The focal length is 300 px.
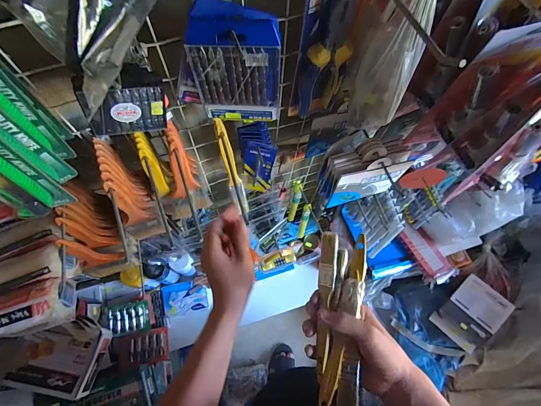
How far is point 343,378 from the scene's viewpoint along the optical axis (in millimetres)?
365

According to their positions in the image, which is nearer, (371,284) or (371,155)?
(371,155)

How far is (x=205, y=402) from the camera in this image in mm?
365

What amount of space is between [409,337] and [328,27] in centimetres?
114.1

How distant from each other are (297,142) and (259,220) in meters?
0.192

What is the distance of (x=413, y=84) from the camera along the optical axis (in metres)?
0.471

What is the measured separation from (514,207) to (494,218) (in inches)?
2.44

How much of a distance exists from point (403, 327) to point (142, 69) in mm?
1206

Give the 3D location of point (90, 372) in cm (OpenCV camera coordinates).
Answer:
(-45.7, 42.8, 73.6)

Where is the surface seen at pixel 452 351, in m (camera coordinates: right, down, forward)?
(0.648, 0.531, 1.084)

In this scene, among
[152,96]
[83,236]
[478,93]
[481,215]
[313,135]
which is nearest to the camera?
[152,96]

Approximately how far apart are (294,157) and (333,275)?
35.9cm

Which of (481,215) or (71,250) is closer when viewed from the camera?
(71,250)

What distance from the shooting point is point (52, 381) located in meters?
0.702

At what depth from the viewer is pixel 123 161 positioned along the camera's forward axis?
1.524ft

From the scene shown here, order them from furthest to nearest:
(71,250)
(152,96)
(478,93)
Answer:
(71,250), (478,93), (152,96)

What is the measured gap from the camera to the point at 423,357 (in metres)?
1.092

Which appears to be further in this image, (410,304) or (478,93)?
(410,304)

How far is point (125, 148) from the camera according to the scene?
467mm

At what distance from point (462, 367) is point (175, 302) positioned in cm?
111.0

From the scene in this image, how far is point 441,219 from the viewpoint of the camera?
0.998 m

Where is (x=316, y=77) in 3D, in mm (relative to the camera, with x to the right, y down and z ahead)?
(61, -171, 409)

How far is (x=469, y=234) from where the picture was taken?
0.984 m
